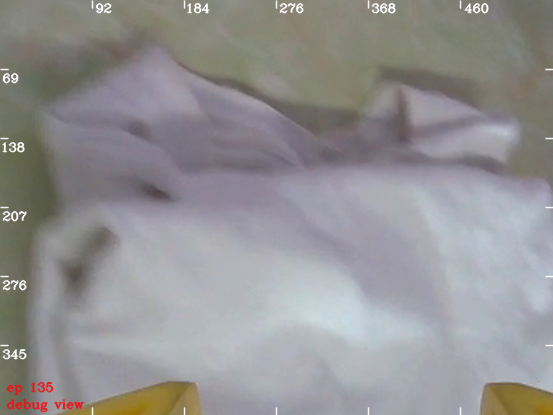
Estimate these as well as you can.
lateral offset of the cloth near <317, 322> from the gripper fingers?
0.8 centimeters left
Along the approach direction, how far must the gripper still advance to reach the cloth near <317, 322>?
~10.8 centimeters
